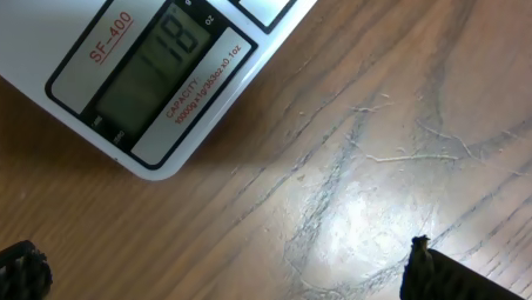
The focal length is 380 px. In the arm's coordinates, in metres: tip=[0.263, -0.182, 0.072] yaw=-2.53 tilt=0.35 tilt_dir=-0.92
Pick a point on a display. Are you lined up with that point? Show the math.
Display: at (149, 62)
Where the gripper would land: (229, 187)
Offset right in the picture ≈ -0.032 m
Offset up in the picture ≈ 0.055 m
Picture right, in the arm's axes = (cos(yaw), sin(yaw)) = (cos(-2.53), sin(-2.53)) = (-0.819, -0.574)
Picture up, in the arm's axes = (-sin(yaw), cos(yaw)) = (0.574, -0.819)
Move = offset right × picture right + offset up × picture up = -0.032 × (-0.819, -0.574) + 0.055 × (0.574, -0.819) = (0.058, -0.027) m
New position = tip + move = (0.263, -0.182) + (0.058, -0.027) = (0.321, -0.209) m
Distance to move = √(0.058² + (-0.027)²) = 0.064 m
Lined up (within 0.02 m)? 0.064 ≥ 0.02, so no
